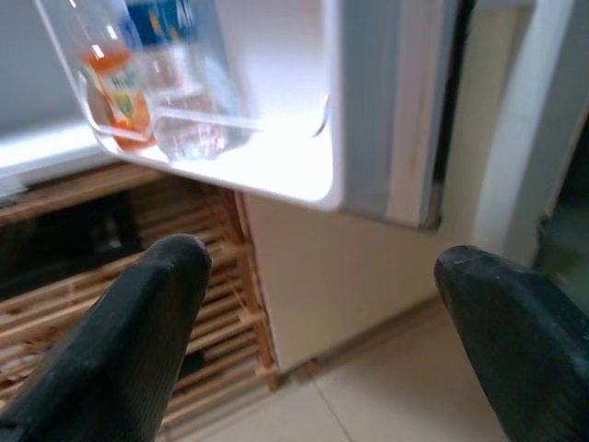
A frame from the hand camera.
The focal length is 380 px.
[request] What distance is the spot at pixel 550,334 from the camera at? Don't use digits.
[reply] six centimetres
[request] What's the distance between the spot at pixel 476,223 and the spot at pixel 494,141? Don't use digits.
[reply] twenty-two centimetres
[request] Depth reading at the spot at pixel 487,345? Don't use digits.
[reply] eight centimetres
[request] Is the spot at pixel 501,423 set back farther from the camera than the spot at pixel 476,223? True or false?
[reply] false
[request] Estimate, in the real 3D scene, the distance from the spot at pixel 550,334 to the spot at pixel 402,376. Don't use digits.
[reply] ninety centimetres
[request] How far do you reckon the spot at pixel 501,423 is from the spot at pixel 348,124? Don't use digits.
[reply] twenty centimetres
